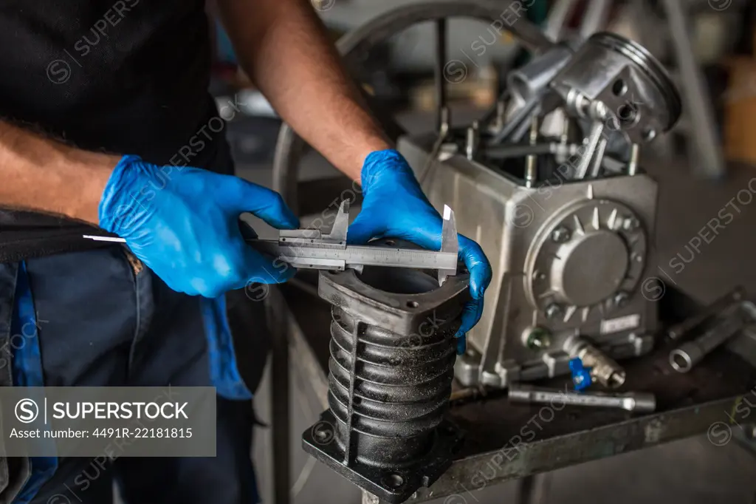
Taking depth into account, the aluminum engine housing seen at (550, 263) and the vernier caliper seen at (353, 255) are 9.1 in apart.
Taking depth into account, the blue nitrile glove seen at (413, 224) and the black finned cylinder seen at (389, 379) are 5.8 in apart.
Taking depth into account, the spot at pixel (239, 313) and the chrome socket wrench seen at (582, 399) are 13.0 in apart.
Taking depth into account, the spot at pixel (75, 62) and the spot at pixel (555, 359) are 19.1 in apart.
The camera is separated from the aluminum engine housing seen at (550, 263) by 36.5 in.
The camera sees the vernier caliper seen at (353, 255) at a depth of 30.3 in.
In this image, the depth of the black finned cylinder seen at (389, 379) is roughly 30.0 in.
